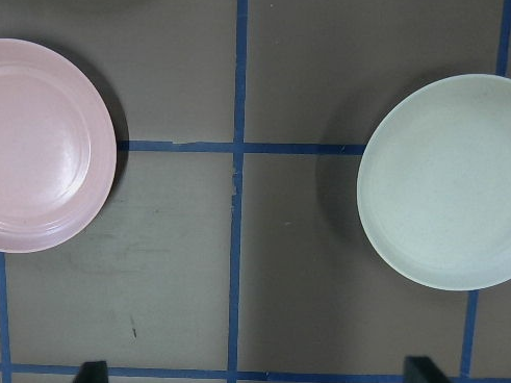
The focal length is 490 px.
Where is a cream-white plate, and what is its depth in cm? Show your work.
Pixel: (456, 181)
Opposite edges: (451, 77), (451, 290)
Apparent span = 290 - 77 = 213 px
Physical span ≈ 20.6 cm
Depth = focal length · physical span / apparent span = 490 · 20.6 / 213 = 47.4 cm
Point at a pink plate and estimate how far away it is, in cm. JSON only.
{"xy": [10, 145], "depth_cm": 48.4}
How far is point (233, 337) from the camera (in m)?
0.52
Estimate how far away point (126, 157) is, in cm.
48.5
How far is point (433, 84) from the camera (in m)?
0.44
